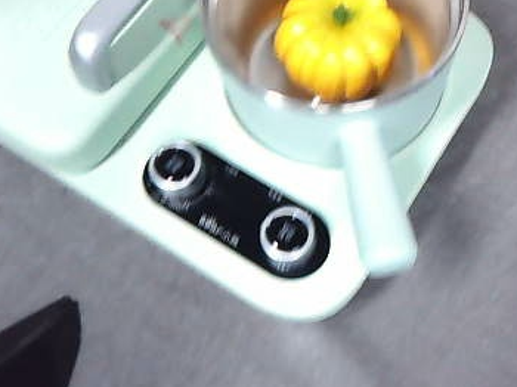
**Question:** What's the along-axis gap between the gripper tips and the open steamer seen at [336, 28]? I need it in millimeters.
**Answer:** 307 millimeters

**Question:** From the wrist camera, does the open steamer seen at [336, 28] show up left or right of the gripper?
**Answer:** Right

